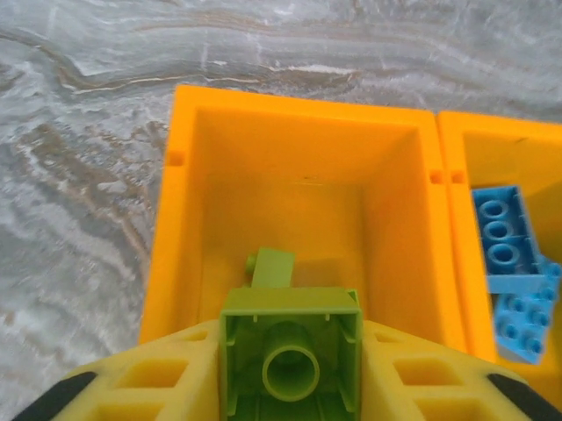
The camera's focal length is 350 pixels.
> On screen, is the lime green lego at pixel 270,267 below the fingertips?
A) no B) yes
A) no
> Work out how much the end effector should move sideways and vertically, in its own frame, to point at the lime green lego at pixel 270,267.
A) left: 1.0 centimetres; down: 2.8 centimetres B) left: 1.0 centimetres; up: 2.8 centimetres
A) left: 1.0 centimetres; down: 2.8 centimetres
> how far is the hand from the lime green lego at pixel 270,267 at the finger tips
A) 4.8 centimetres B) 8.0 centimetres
B) 8.0 centimetres
